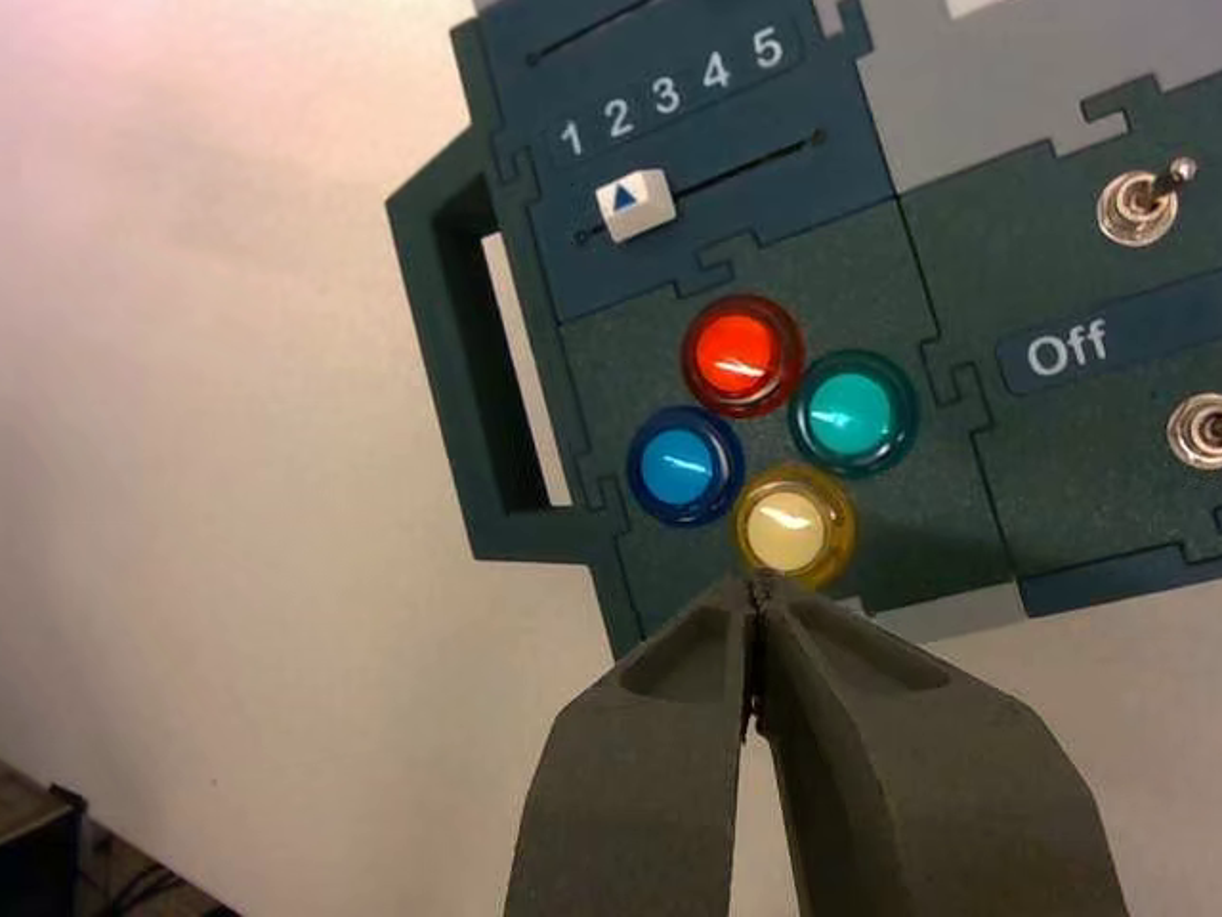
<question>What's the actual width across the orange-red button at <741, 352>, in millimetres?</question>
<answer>32 mm</answer>
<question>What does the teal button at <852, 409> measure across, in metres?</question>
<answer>0.030 m</answer>
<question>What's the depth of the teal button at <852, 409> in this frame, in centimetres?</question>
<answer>19.9 cm</answer>
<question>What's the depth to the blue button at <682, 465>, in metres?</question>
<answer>0.212 m</answer>
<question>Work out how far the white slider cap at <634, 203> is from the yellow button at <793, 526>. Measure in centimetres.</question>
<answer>9.2 cm</answer>
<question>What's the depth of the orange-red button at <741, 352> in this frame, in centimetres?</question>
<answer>20.8 cm</answer>
